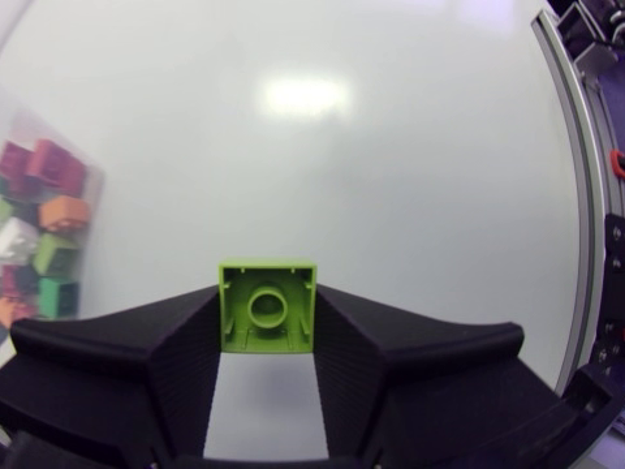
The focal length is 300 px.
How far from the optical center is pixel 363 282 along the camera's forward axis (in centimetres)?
20.6

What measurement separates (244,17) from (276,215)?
202 millimetres

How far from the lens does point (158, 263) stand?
20.0 centimetres

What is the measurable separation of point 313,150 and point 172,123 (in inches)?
4.70

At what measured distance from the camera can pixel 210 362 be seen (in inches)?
3.13

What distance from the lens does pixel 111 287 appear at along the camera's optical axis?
196 mm

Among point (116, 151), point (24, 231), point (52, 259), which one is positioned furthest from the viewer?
point (116, 151)

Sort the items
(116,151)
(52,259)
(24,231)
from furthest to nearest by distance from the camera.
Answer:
(116,151) → (52,259) → (24,231)

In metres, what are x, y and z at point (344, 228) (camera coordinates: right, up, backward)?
(0.023, 0.004, -0.209)

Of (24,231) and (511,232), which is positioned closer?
(24,231)

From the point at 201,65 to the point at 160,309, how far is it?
0.236m

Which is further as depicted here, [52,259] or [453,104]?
[453,104]

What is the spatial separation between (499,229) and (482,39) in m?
0.211

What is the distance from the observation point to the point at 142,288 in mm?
198

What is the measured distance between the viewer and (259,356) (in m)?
0.198

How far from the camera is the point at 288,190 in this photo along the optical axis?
210 millimetres

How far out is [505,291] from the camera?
0.211 m

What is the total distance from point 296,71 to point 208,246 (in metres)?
0.161

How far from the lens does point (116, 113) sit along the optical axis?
0.691 ft

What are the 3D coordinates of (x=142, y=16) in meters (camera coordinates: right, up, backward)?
(-0.183, 0.247, -0.224)

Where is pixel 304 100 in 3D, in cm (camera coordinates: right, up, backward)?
(-0.4, 10.6, -21.8)

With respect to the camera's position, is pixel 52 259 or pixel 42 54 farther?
pixel 42 54

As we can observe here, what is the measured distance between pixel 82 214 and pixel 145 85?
0.433ft
